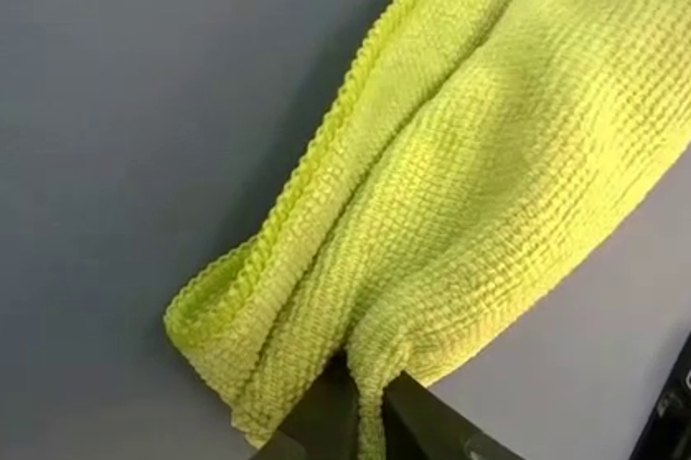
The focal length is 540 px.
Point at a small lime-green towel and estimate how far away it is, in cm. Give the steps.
Pixel: (525, 104)
Edge pixels: (351, 69), (579, 262)
Apparent size = √((579 − 351)² + (262 − 69)²) = 299 px
Physical size ≈ 5.8 cm
Depth = focal length × physical size ÷ apparent size = 540 × 5.8 ÷ 299 = 10.5 cm
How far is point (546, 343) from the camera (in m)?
0.207
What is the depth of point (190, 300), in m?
0.095
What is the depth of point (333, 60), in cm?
10.1
